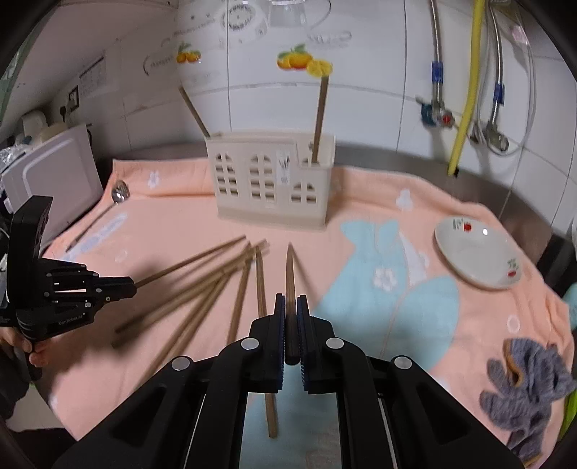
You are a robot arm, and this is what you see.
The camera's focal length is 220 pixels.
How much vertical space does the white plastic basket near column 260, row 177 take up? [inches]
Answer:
around 5.5 inches
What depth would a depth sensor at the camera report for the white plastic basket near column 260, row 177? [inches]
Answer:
around 12.1 inches
